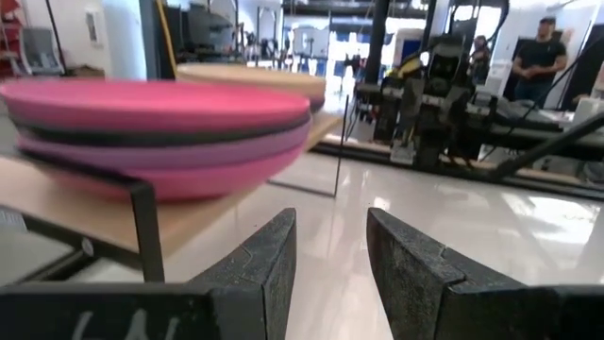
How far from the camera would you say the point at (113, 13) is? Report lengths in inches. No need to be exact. 198 in.
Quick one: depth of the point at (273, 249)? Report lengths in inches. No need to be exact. 3 in.
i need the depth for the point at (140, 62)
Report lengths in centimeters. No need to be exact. 537 cm.
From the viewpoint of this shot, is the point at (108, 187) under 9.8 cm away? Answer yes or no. No.
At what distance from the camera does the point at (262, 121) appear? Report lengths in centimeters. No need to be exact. 17 cm.
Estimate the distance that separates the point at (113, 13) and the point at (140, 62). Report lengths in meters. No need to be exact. 0.82 m.
